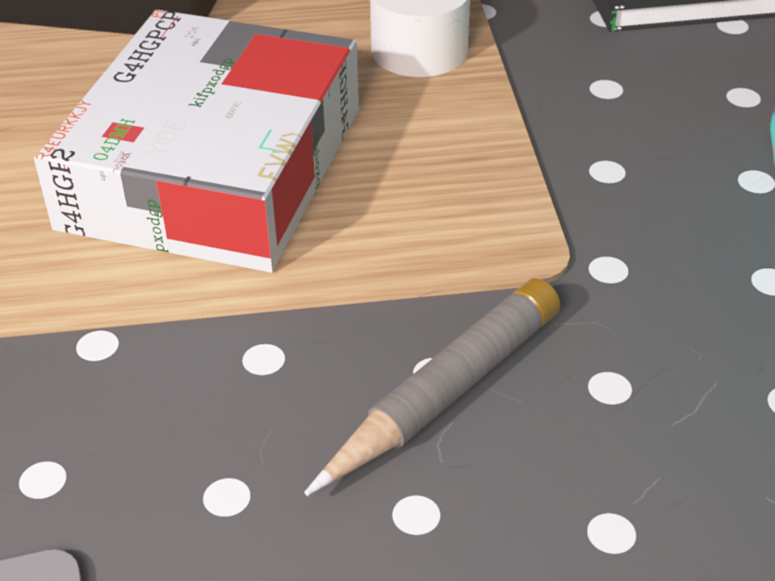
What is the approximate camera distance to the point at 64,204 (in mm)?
364

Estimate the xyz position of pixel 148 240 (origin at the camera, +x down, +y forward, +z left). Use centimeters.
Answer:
(-1.5, 36.4, 7.1)

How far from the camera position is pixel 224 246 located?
356 millimetres

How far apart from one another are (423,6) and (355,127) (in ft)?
0.162

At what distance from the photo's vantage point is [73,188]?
1.175 ft

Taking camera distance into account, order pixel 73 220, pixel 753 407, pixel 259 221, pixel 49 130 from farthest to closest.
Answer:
pixel 49 130
pixel 73 220
pixel 259 221
pixel 753 407

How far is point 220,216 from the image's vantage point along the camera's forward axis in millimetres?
349

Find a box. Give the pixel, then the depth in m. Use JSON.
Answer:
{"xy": [203, 139], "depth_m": 0.359}

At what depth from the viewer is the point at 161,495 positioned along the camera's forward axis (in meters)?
0.304

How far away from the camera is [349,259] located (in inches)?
14.30

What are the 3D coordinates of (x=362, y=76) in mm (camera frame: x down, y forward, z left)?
(-75, 433, 9)

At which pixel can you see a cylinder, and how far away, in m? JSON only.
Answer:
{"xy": [420, 35], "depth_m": 0.421}

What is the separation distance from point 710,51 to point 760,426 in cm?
17.8

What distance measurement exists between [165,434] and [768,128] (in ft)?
0.743

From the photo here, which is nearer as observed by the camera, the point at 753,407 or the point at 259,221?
the point at 753,407

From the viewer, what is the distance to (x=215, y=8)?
1.534ft

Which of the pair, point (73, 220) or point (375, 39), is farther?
point (375, 39)

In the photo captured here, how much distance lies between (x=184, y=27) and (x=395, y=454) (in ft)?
0.562

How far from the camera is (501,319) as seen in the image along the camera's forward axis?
33.0cm
